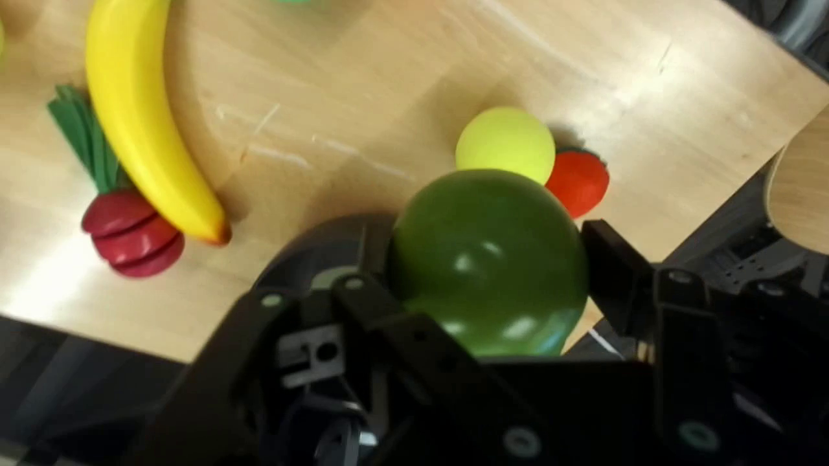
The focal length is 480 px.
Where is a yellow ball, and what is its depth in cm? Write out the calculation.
Position in the image: (505, 143)
Endpoints: (461, 133), (554, 150)
Size in the image = sqrt((554 - 461)**2 + (150 - 133)**2) = 95 px
Actual size ~ 5.6 cm
Distance = focal length * actual size / size in the image = 480 * 5.6 / 95 = 28.3 cm
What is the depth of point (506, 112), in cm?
28.2
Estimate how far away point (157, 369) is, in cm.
115.4
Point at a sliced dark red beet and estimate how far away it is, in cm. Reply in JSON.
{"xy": [157, 263], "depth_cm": 31.7}
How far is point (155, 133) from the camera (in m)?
0.276
